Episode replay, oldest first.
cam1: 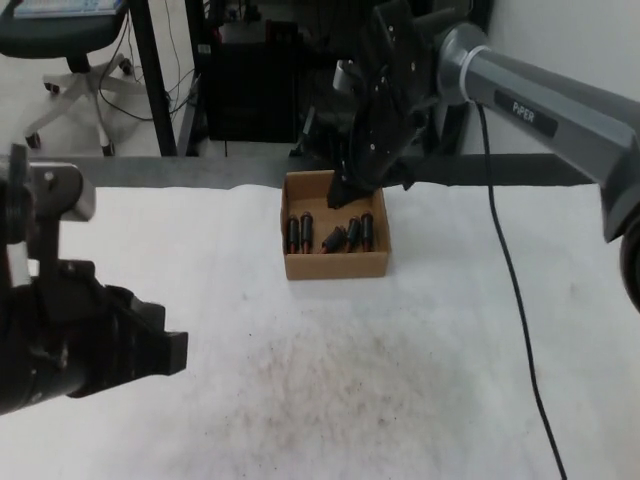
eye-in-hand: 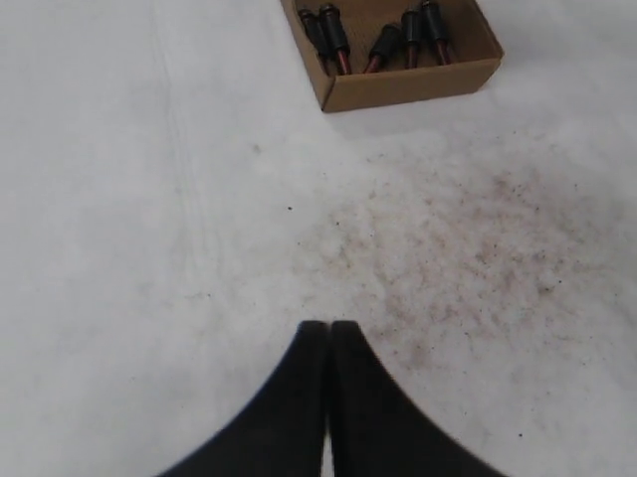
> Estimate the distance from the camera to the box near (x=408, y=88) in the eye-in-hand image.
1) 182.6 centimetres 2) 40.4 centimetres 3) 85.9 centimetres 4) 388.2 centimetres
2)
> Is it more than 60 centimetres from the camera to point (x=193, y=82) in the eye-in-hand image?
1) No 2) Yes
1)
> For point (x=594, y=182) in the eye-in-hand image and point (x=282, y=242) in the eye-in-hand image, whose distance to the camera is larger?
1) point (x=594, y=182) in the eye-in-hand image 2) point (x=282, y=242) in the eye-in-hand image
1)
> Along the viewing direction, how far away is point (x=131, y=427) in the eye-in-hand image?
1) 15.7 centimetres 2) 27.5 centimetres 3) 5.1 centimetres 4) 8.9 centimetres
2)
